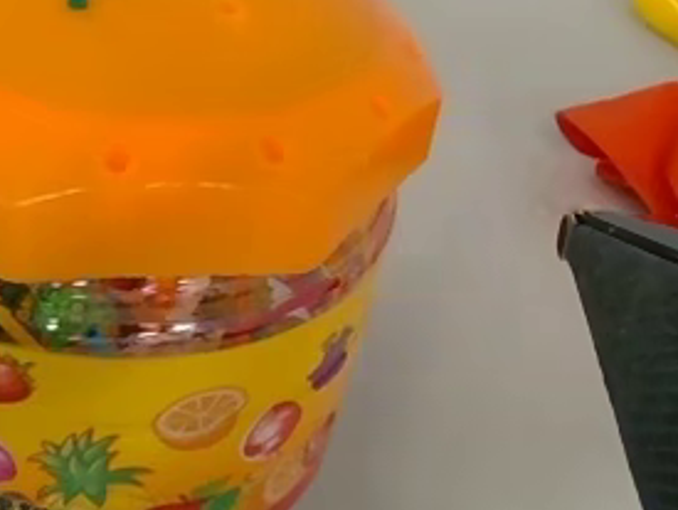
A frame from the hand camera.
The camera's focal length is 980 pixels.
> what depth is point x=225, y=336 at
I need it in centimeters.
19.3 cm
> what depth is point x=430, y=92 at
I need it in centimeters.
21.8 cm
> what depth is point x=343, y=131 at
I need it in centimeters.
18.7 cm
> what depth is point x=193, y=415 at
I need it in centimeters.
20.5 cm
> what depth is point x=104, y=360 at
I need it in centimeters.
18.8 cm
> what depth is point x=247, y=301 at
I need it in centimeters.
19.1 cm
